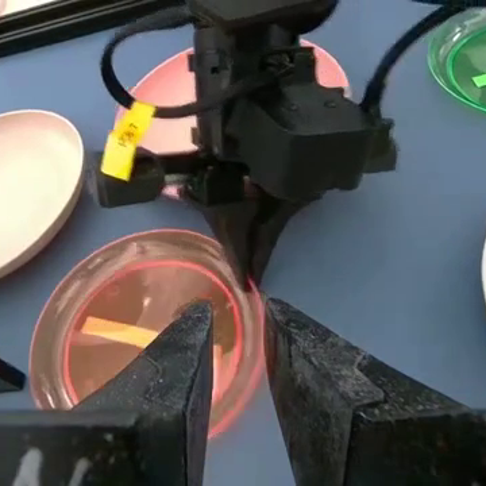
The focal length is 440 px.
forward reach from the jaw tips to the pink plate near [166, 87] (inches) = 13.1
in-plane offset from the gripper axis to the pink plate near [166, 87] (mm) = 46 to the left, 57 up
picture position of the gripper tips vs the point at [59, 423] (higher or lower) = higher
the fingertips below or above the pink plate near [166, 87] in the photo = below
